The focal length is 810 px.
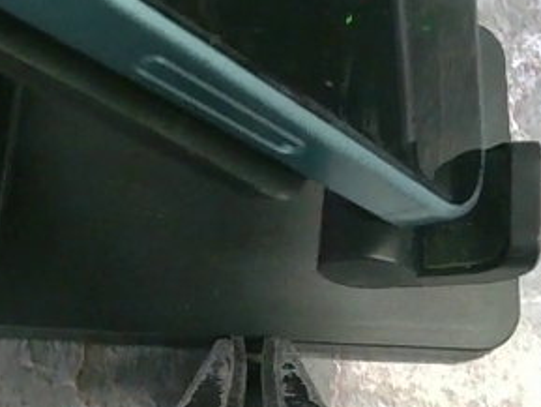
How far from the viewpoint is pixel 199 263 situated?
0.491ft

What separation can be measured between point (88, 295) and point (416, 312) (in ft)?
0.198

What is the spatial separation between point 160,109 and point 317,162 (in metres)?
0.023

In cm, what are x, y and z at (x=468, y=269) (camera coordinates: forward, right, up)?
(12.3, 3.0, -1.0)

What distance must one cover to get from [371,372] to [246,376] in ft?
0.117

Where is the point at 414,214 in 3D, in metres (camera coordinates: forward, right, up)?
(0.119, 0.021, -0.002)

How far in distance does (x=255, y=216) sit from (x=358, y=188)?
4.5cm

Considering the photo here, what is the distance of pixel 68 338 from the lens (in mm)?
147

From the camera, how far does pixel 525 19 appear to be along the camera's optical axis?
184 mm

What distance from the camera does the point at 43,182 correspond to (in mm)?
150

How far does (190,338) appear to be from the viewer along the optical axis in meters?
0.146

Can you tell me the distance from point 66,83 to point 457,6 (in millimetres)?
58

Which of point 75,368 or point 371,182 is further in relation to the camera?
point 75,368

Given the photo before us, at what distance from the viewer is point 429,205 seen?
0.116m

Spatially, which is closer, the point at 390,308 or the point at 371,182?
the point at 371,182

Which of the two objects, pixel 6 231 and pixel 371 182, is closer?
pixel 371 182

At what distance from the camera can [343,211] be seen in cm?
12.6

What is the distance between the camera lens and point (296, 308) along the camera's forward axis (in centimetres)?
14.9

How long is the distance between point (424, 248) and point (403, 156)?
25 millimetres

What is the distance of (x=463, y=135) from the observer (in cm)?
11.4

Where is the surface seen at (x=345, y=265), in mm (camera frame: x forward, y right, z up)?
(128, 12, -10)
